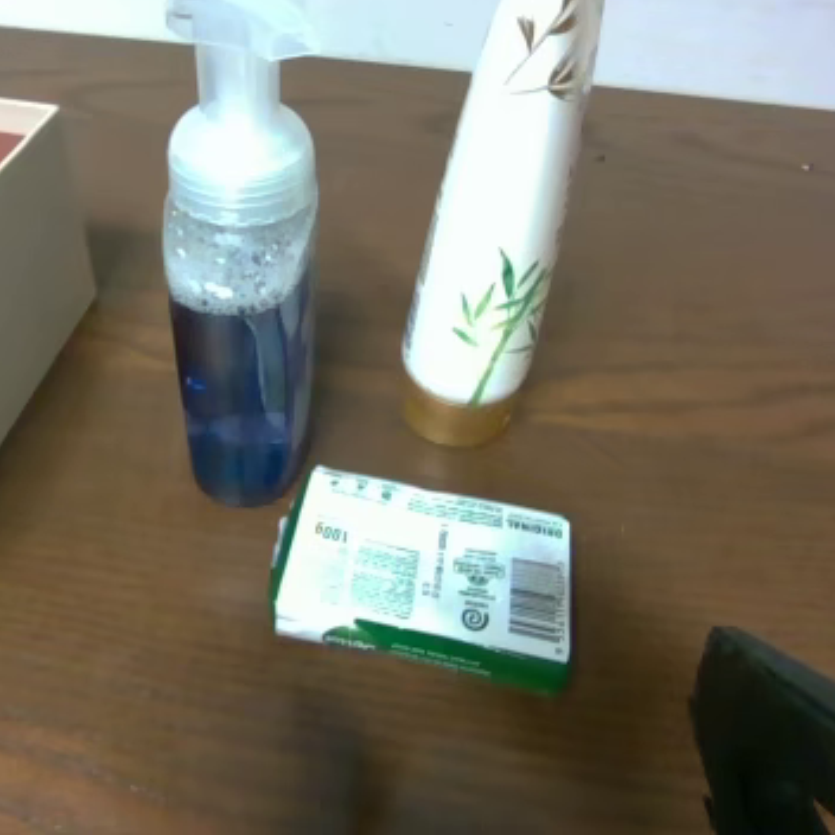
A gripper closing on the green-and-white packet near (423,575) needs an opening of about 5.4 cm.
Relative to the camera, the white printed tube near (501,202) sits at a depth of 23.1 cm.
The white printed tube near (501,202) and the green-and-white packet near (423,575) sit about 11.5 cm from each other.
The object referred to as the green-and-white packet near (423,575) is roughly 8.8 cm long.
